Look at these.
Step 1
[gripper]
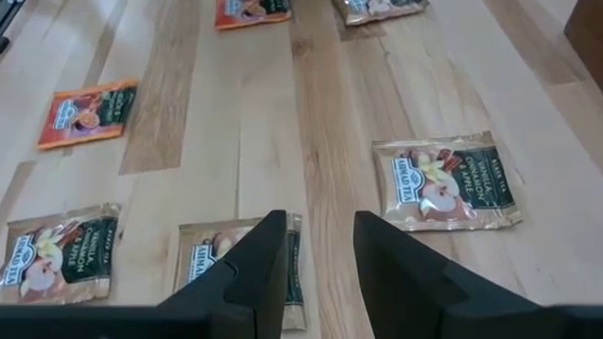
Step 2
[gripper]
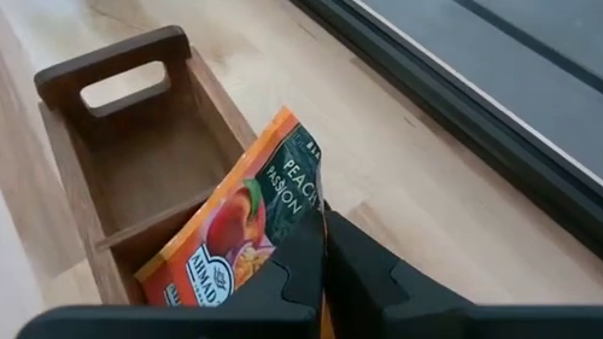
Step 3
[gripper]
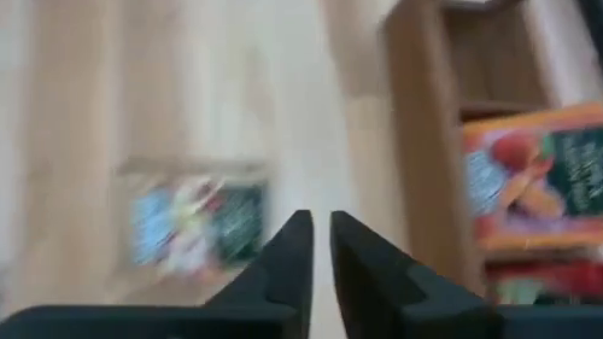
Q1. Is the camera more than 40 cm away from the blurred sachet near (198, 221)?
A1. No

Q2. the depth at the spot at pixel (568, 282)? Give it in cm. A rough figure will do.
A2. 17 cm

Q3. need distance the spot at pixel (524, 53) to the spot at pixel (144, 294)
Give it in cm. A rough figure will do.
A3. 25 cm

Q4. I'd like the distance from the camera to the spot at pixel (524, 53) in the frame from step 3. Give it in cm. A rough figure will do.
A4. 24 cm

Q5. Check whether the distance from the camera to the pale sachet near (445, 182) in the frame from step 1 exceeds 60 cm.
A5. No

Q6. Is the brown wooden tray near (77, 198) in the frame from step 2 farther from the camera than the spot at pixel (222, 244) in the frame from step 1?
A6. No

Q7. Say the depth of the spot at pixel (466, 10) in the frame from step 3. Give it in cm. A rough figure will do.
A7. 25 cm

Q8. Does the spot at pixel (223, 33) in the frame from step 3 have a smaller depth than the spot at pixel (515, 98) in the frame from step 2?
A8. Yes

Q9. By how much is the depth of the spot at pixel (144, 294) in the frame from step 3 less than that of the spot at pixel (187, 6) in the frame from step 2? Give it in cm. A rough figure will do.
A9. 11 cm

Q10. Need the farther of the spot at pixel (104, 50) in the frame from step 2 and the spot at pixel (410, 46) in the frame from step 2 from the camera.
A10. The spot at pixel (410, 46) in the frame from step 2

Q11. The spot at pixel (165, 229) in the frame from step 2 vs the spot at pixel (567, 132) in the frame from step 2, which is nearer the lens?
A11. The spot at pixel (165, 229) in the frame from step 2

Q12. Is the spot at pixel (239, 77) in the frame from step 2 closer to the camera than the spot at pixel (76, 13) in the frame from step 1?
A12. Yes

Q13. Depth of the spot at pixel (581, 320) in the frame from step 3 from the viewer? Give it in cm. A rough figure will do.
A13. 4 cm

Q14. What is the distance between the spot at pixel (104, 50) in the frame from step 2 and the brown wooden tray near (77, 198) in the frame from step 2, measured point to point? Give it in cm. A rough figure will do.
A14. 7 cm

